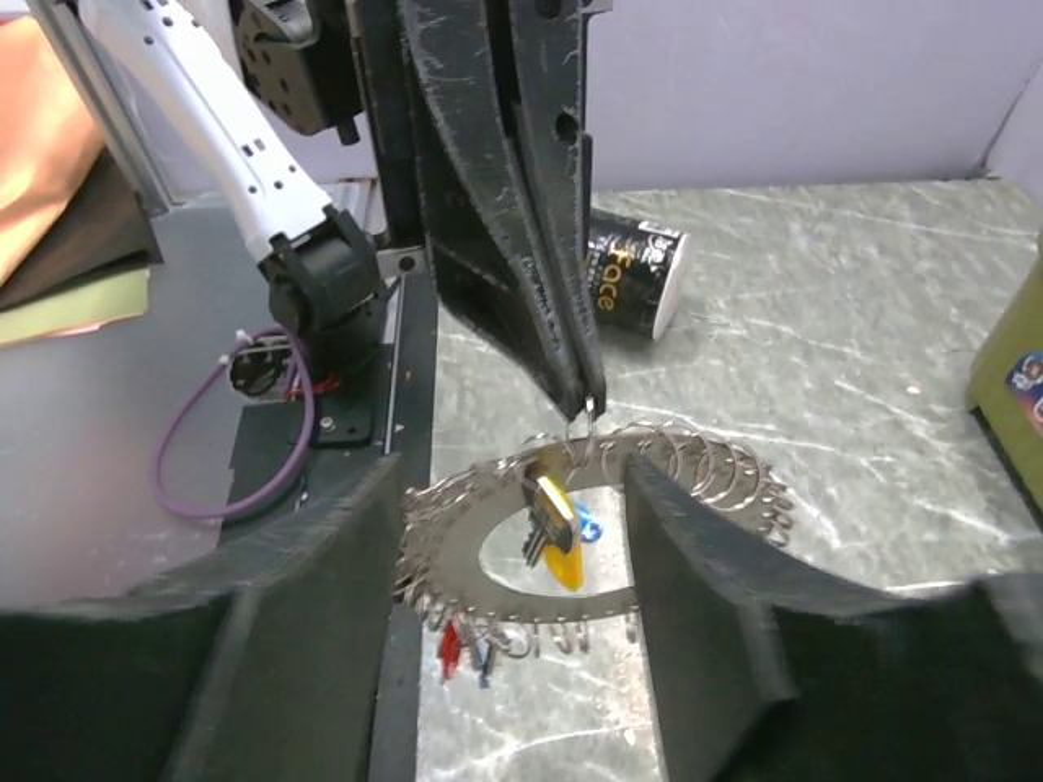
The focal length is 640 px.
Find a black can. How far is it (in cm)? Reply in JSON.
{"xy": [636, 256], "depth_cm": 55.2}
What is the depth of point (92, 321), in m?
0.63
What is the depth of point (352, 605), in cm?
10.7
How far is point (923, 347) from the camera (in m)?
0.61
